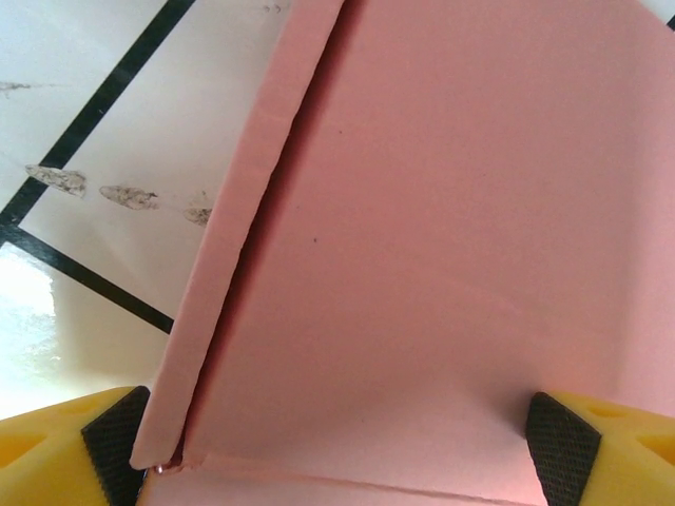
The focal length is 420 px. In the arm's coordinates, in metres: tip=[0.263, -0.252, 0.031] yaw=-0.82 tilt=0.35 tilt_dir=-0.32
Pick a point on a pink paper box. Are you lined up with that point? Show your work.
Pink paper box: pixel (439, 242)
Going straight down, the gripper lands at: (341, 407)
Gap right in the image ≈ 0.027 m
Gap up in the image ≈ 0.033 m
Image right, in the arm's axes = (cos(yaw), sin(yaw)) = (cos(-0.82), sin(-0.82)) = (0.682, -0.731)
Image up, in the arm's axes = (-sin(yaw), cos(yaw)) = (0.731, 0.682)
Move = gap right × image right + gap up × image up = 0.027 × (0.682, -0.731) + 0.033 × (0.731, 0.682) = (0.043, 0.003) m
New position = tip + move = (0.263, -0.252) + (0.043, 0.003) = (0.306, -0.249) m
Length of the move = √(0.043² + 0.003²) = 0.043 m
Lined up (within 0.02 m)? 0.043 ≥ 0.02, so no
